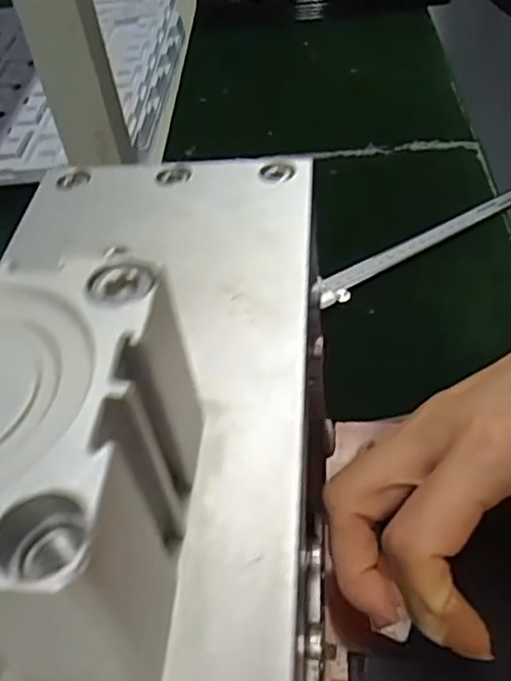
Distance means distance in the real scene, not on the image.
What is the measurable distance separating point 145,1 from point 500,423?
30.01 inches

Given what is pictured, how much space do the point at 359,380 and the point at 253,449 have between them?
13.52 inches

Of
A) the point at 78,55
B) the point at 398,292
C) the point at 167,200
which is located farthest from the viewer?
the point at 398,292

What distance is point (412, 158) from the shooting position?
60.6cm

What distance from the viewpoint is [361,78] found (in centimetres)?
72.7

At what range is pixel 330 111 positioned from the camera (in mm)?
710

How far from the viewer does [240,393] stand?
0.138 metres

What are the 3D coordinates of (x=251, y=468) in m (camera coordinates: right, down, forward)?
(-0.001, 0.023, 0.126)

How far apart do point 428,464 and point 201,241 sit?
0.104m

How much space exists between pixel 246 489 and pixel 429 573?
0.094 metres

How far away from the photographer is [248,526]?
11.9cm

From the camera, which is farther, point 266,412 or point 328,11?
point 328,11

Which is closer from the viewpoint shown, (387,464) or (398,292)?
(387,464)

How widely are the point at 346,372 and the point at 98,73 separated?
0.267m

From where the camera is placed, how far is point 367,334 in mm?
471

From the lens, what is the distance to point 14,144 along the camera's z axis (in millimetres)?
618

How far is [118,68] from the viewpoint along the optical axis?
0.698 metres

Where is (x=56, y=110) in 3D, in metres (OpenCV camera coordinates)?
(-0.141, -0.165, 0.473)

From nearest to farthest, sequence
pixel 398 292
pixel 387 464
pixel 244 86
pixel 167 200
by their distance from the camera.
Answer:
1. pixel 167 200
2. pixel 387 464
3. pixel 398 292
4. pixel 244 86

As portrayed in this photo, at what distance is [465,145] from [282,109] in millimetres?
204

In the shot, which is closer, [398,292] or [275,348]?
[275,348]

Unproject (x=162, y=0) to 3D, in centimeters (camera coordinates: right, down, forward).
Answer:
(-11.2, -41.4, 79.4)

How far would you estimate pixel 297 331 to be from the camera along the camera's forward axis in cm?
14.7
